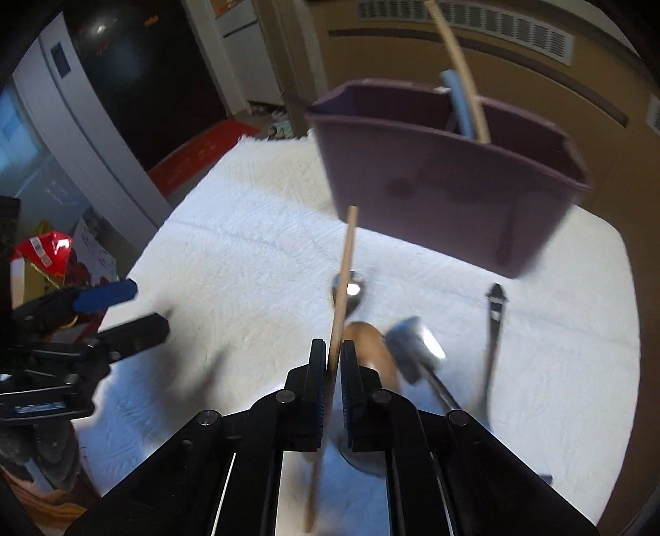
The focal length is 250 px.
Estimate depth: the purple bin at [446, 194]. 0.143 m
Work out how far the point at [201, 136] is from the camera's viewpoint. 1.744 m
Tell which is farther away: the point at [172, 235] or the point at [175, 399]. the point at [172, 235]
